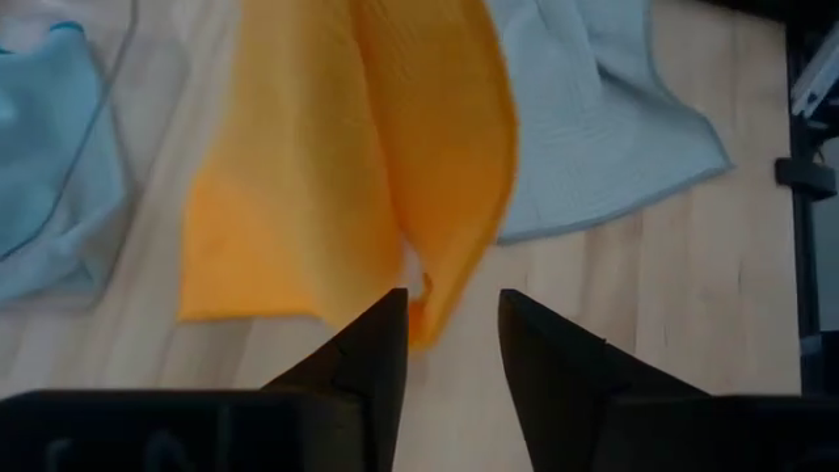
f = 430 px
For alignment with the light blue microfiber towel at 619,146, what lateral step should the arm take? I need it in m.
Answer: 0.165 m right.
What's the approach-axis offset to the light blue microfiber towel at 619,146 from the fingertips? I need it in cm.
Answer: Looks like 28.9 cm.
